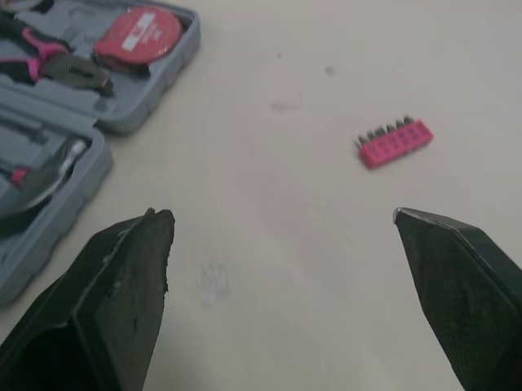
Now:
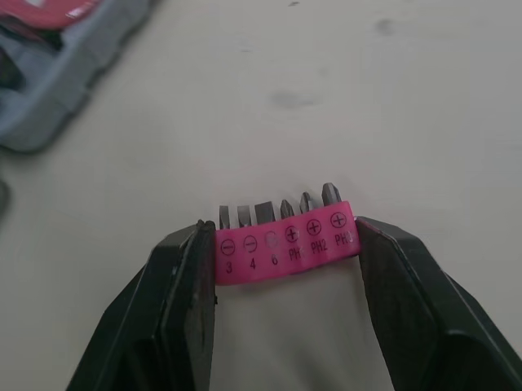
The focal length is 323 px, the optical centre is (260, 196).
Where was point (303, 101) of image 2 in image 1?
[292, 108]
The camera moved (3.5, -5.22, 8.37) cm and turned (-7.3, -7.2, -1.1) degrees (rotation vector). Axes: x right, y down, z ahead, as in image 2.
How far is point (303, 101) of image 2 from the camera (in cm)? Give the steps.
Match in image 1: (292, 108)
Lens distortion: small
Corrected for the turn = (292, 108) rotated by (7.3, 7.2, 1.1) degrees = (338, 61)
Shift in y = 61 - 101 = -40 px
Pixels from centre = 61 - 196 = -135 px
Depth = (focal length * move down - pixels from centre * move ahead) / shift = (323 * (-5.22) - (-135) * 8.37) / (-40) = (-1686.06 - (-1129.95)) / (-40) = -556.11 / (-40) = 13.9 cm
